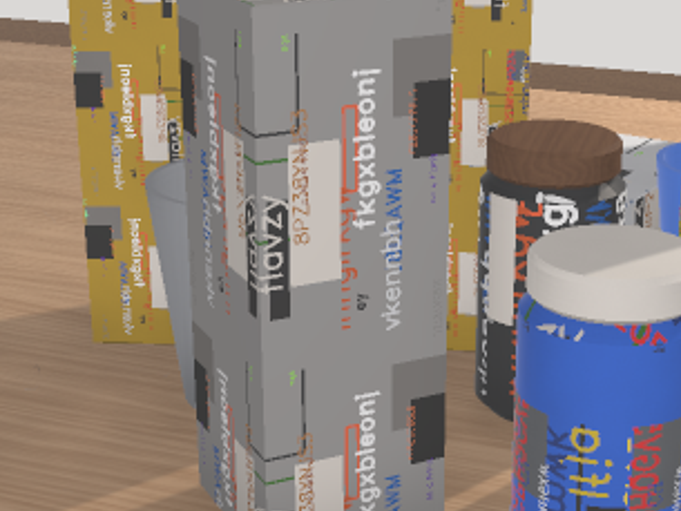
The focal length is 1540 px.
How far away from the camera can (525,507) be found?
1.650 ft

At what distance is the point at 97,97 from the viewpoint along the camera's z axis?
2.283 feet

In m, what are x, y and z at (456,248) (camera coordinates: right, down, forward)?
(0.053, -0.003, 0.707)

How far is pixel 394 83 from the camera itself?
50.4cm

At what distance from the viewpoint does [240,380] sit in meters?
0.539

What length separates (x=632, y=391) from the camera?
0.470m

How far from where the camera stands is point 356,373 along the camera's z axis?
533 mm

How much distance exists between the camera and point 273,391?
52.1cm

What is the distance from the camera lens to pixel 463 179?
2.281 ft

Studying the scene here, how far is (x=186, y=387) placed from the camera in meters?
0.669

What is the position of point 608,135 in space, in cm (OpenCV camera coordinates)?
(11.0, -4.9, 62.8)
